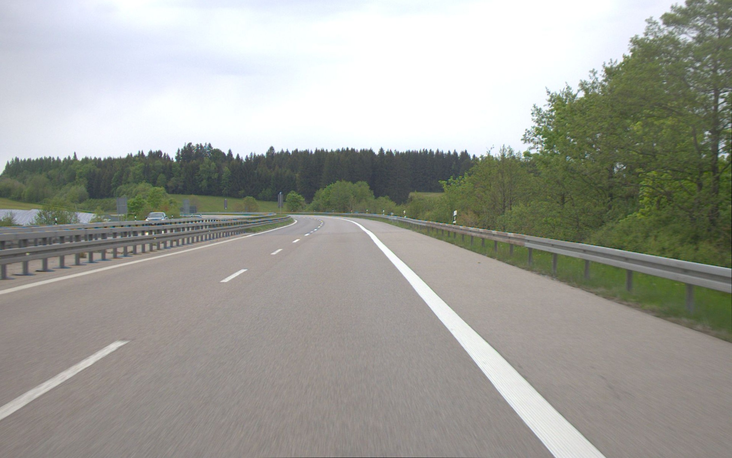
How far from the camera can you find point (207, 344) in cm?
1470

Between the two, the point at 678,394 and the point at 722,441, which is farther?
the point at 678,394

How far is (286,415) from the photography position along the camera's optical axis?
9.74 m

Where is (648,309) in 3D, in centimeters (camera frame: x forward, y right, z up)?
(2043, 446, -132)

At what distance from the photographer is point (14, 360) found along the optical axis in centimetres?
1303

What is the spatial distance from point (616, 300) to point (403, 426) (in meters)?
13.7

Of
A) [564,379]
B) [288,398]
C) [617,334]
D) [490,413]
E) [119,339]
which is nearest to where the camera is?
[490,413]

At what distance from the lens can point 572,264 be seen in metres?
31.9

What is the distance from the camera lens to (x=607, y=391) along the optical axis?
11.1 metres

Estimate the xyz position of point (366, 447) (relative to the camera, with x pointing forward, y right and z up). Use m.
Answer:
(8.44, 0.02, -1.43)

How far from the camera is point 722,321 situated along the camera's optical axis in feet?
57.7

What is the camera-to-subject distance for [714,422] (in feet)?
31.1

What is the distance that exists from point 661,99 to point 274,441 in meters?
33.1

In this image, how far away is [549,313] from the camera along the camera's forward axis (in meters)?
19.0

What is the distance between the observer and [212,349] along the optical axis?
1434 cm

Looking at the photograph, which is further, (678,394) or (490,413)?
(678,394)

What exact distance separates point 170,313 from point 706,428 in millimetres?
10864

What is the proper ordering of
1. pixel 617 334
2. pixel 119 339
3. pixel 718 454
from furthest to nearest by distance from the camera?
pixel 617 334
pixel 119 339
pixel 718 454

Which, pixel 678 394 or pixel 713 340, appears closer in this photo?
pixel 678 394

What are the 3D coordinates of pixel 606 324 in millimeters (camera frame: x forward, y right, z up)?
(17592, 3275, -1337)

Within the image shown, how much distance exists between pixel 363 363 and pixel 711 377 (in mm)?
3320

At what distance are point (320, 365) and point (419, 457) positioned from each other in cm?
477

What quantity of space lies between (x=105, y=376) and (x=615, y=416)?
473cm
